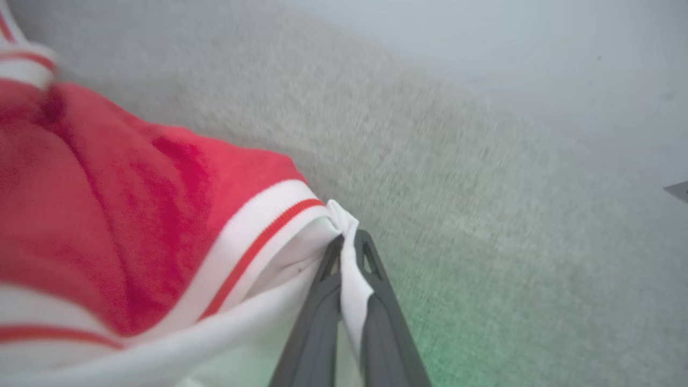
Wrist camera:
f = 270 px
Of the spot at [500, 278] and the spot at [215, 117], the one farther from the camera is the spot at [215, 117].
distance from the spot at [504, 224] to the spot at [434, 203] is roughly 1.5 inches
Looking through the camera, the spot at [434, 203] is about 5.4 inches away.
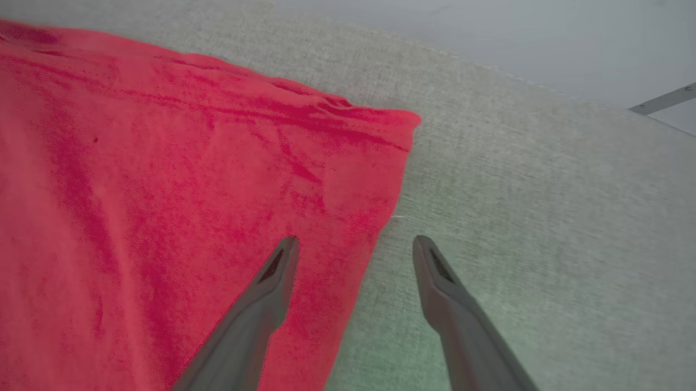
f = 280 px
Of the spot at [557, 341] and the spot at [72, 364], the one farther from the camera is the spot at [557, 341].
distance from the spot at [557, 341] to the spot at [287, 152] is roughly 6.9 inches
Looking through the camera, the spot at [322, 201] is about 5.9 inches away.
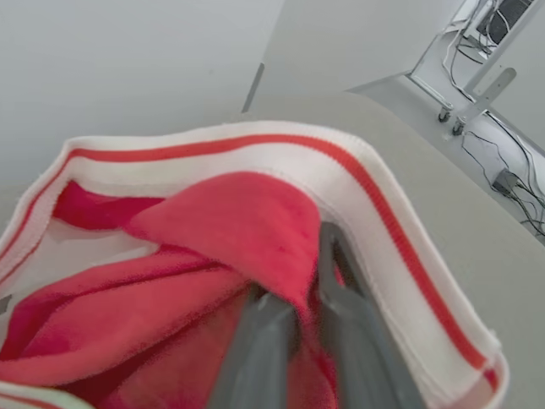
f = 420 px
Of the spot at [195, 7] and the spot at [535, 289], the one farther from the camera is the spot at [535, 289].
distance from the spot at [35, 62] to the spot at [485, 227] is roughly 19.5 inches
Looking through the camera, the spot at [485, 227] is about 19.6 inches away.
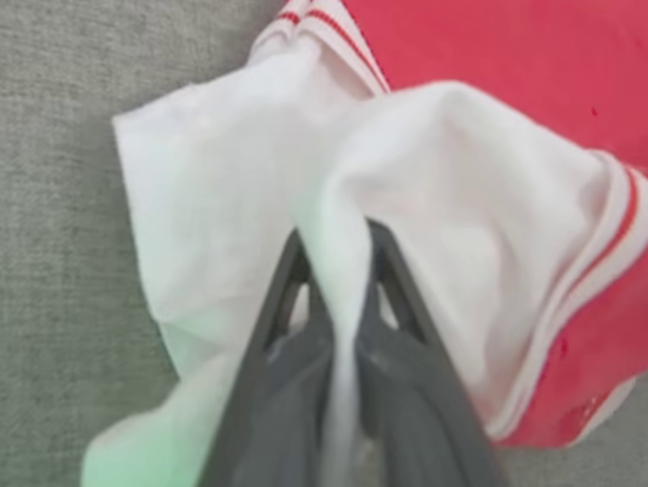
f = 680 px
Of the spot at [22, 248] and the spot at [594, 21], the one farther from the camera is the spot at [594, 21].
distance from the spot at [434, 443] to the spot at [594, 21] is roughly 9.2 inches
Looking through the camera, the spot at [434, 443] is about 2.7 inches away.
